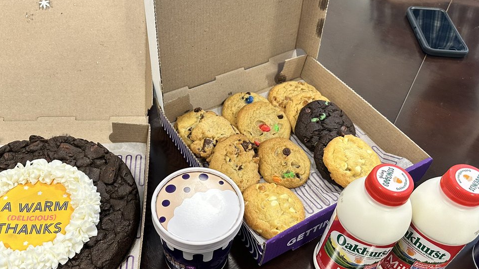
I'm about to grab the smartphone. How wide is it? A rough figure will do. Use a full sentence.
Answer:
A grasp on the smartphone requires a jaw opening of about 8 centimetres.
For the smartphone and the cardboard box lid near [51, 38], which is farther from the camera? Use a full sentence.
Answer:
Ranking the smartphone and the cardboard box lid near [51, 38] by depth, the farther comes out as the smartphone.
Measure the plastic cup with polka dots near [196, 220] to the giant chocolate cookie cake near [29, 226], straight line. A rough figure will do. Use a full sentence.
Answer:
The estimated distance from the giant chocolate cookie cake near [29, 226] to the plastic cup with polka dots near [196, 220] is 20 centimetres.
